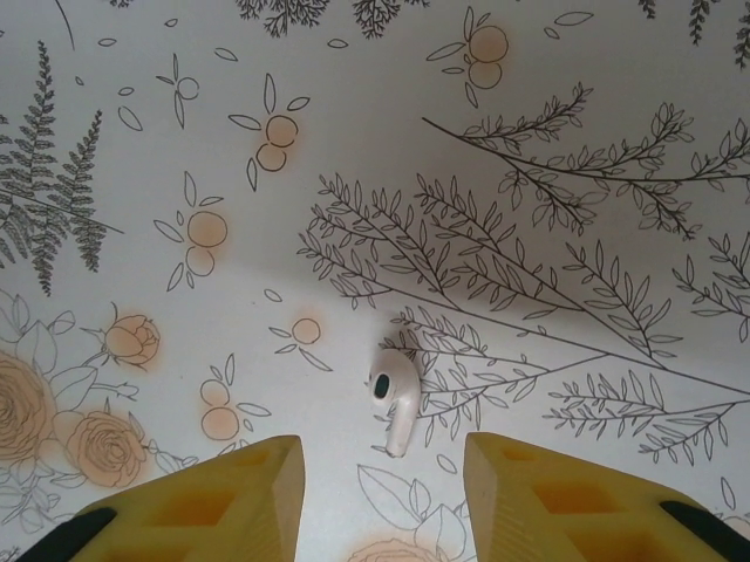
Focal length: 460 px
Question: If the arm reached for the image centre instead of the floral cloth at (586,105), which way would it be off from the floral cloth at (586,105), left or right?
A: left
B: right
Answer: A

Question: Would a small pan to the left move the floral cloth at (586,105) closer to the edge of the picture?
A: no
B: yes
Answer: B

